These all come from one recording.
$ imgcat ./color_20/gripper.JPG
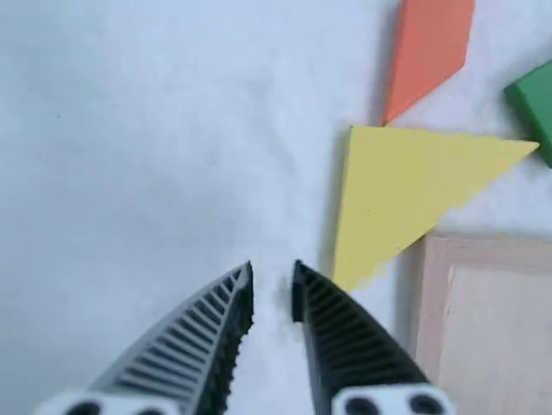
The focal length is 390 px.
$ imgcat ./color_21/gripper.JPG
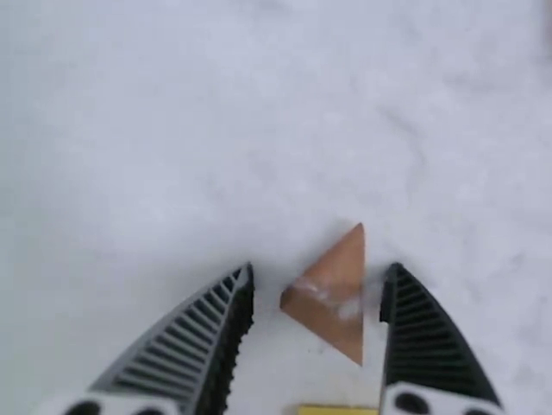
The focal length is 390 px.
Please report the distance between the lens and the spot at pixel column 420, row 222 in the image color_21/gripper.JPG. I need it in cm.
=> 11.0 cm
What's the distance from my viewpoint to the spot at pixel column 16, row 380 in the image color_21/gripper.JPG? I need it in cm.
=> 13.7 cm
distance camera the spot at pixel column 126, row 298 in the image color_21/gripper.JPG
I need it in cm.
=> 12.1 cm
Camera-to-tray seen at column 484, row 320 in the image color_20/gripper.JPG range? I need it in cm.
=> 15.3 cm
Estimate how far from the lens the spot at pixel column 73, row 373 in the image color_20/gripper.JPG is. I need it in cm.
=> 17.3 cm
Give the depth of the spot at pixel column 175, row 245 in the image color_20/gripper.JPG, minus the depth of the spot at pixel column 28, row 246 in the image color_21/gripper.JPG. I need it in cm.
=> 5.0 cm
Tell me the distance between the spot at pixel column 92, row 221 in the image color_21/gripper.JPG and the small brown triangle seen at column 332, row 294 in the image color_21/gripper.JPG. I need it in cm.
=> 7.4 cm
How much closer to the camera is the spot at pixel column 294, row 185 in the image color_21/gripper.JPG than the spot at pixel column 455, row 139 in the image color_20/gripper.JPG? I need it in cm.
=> 4.0 cm
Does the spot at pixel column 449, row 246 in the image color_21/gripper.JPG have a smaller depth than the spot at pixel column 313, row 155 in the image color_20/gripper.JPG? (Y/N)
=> Y
